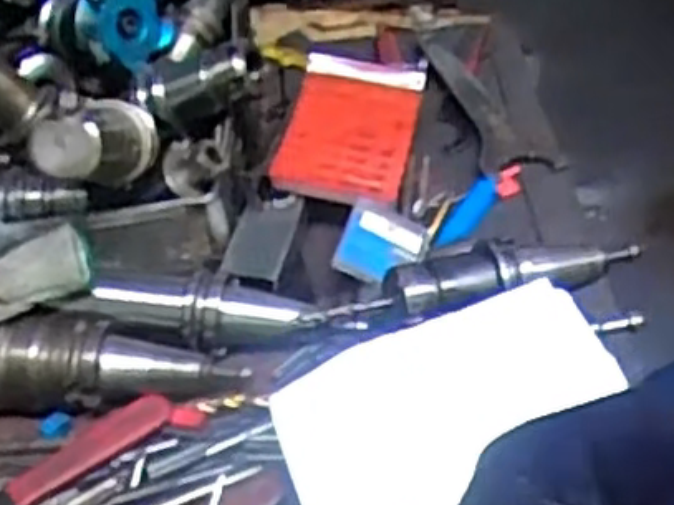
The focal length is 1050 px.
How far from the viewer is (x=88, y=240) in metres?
0.764

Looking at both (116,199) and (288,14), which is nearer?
(116,199)

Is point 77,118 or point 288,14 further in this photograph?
point 288,14

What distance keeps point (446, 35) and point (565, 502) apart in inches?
31.99

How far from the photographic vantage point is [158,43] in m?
0.870

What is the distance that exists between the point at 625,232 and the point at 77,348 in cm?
145.7

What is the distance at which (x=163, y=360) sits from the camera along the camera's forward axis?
0.710 metres

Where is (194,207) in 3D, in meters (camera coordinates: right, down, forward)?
(-0.103, -0.032, 0.772)

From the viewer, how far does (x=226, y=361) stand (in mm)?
728

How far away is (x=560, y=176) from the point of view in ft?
2.834

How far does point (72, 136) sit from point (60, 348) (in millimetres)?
144

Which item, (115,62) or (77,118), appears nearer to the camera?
(77,118)

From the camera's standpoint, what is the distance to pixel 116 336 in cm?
71.4

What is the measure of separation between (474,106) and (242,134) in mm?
203

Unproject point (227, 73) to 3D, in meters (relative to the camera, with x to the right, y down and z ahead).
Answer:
(-0.083, -0.137, 0.813)

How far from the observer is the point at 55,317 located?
0.723 m

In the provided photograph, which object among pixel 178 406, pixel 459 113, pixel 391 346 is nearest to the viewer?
pixel 391 346

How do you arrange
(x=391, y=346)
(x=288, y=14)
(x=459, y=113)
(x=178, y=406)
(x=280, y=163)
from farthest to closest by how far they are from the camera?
(x=288, y=14)
(x=459, y=113)
(x=280, y=163)
(x=178, y=406)
(x=391, y=346)

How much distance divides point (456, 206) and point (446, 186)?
31mm

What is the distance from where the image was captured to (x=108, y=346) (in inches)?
27.93

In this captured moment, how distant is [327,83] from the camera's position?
88.4 centimetres

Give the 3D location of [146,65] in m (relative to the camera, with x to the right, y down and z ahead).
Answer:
(-0.153, -0.150, 0.856)

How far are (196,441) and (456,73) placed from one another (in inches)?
17.24
